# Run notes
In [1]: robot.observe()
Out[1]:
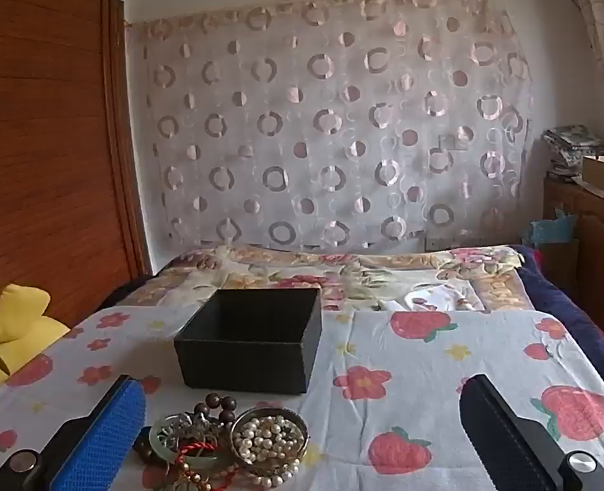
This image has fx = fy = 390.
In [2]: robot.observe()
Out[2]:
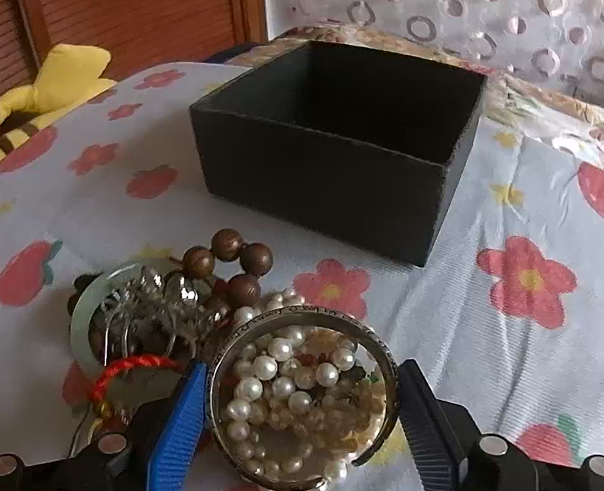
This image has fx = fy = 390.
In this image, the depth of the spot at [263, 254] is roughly 15 cm.
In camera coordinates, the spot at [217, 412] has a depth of 11 cm.
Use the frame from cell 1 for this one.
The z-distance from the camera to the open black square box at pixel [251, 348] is 34 cm.
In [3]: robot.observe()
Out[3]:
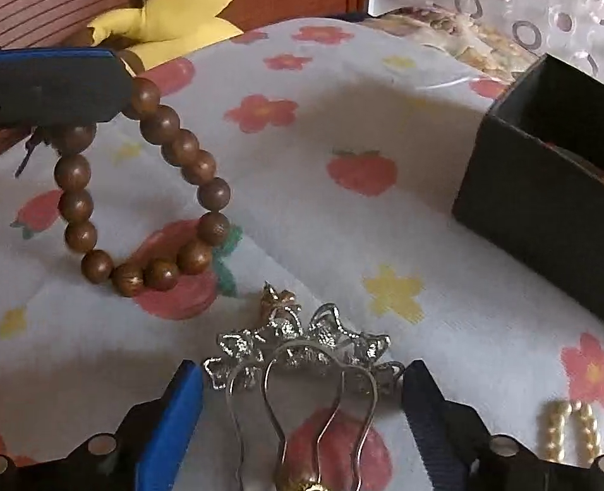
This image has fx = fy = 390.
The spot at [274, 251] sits 16 cm from the camera.
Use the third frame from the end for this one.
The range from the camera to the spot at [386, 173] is 212 cm.
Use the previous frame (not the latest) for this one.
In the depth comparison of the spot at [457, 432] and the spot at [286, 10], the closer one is the spot at [457, 432].
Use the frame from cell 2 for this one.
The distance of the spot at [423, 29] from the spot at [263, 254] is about 200 cm.
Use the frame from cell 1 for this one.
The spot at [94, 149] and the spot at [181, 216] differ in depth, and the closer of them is the spot at [94, 149].
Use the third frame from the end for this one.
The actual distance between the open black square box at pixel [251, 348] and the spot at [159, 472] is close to 14 cm.
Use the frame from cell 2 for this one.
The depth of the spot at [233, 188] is 20 cm.
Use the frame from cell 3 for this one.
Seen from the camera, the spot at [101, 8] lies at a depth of 58 cm.
